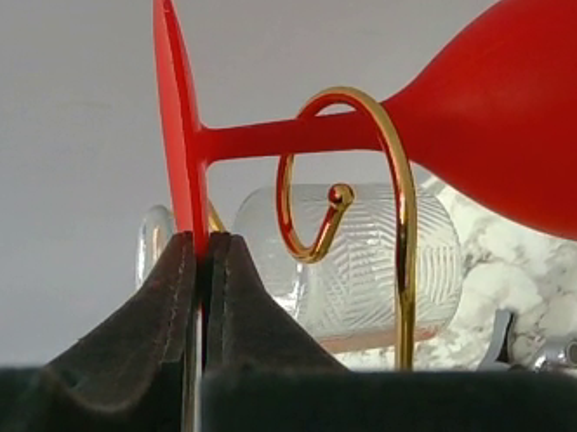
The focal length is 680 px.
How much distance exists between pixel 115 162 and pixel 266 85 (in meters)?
0.136

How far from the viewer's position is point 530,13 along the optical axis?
0.137 m

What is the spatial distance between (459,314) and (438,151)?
486mm

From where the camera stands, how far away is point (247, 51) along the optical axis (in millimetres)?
422

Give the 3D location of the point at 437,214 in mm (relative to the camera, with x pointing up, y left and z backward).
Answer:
(1, -56, -265)

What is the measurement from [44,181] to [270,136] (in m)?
0.413

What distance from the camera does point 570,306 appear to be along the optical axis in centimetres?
50.8

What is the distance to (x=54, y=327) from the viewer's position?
2.709 feet

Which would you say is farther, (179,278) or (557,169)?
(557,169)

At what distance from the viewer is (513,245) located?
554mm

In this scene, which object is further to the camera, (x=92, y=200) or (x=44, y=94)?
(x=92, y=200)

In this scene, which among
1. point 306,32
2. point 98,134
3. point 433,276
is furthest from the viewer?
point 98,134

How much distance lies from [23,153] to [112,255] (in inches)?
8.44

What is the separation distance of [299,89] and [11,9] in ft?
0.663

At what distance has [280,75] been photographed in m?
0.454

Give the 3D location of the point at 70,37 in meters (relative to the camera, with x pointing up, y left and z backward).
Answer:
(0.102, 0.125, -0.375)

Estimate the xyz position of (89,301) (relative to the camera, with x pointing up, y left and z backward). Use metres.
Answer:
(-0.097, 0.227, -0.772)

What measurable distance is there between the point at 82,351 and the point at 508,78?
0.315 feet

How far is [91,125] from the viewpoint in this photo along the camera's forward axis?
1.514 feet

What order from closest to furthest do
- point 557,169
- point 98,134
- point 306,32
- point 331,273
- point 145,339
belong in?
1. point 145,339
2. point 557,169
3. point 331,273
4. point 306,32
5. point 98,134

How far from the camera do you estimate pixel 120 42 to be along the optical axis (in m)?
0.389

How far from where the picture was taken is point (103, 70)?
0.410 metres

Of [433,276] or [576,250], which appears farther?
[576,250]
